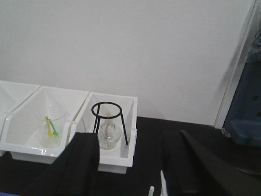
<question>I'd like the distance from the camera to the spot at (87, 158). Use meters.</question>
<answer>0.087 m</answer>
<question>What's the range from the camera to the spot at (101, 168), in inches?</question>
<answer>19.9 in</answer>
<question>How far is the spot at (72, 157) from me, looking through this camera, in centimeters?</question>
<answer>8.8 cm</answer>
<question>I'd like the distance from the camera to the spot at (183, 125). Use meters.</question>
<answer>0.723 m</answer>
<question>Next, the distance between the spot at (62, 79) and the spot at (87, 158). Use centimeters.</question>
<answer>66.3 cm</answer>
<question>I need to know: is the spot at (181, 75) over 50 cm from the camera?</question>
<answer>Yep</answer>
